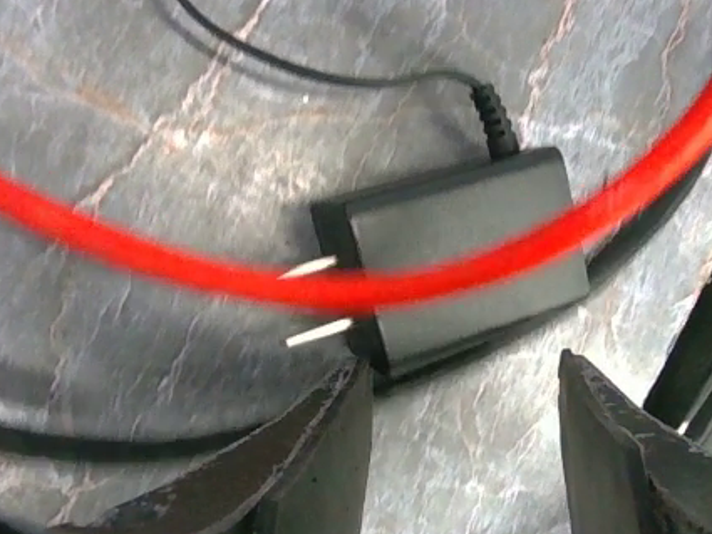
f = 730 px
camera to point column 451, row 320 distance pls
5.9 inches
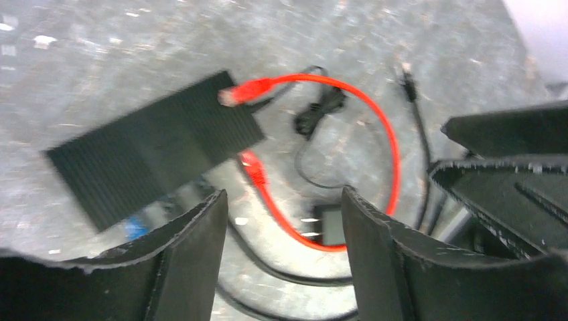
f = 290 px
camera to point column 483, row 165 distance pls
5.2 inches
